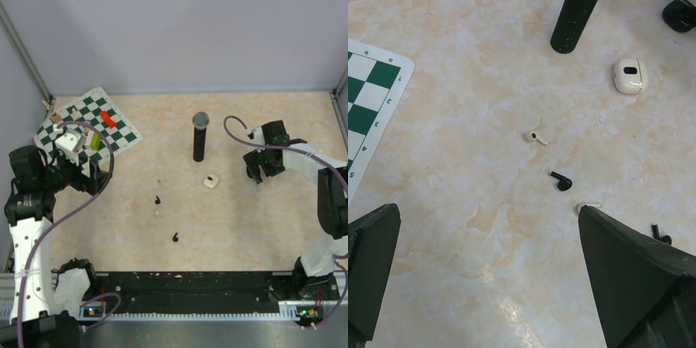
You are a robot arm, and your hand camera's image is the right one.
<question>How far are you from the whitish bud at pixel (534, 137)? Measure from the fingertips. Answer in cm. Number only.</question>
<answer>28.1</answer>
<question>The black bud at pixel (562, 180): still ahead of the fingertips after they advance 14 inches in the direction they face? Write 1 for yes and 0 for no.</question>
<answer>0</answer>
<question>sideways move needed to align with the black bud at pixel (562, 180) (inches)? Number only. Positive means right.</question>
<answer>+3.7</answer>
